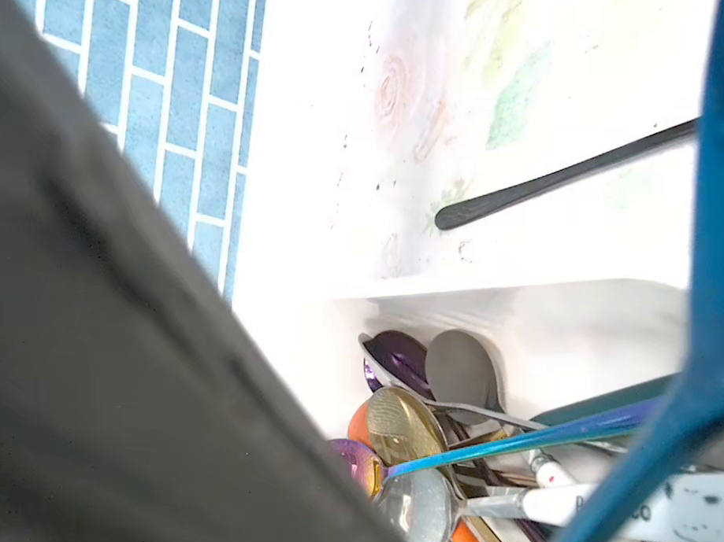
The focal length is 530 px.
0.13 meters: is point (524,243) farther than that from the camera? yep
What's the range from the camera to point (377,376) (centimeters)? 27.2 centimeters
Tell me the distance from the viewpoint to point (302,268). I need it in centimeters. 43.5 centimeters
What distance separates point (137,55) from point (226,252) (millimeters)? 207 millimeters
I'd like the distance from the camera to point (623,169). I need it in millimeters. 195 millimeters
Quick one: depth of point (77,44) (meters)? 0.583 meters
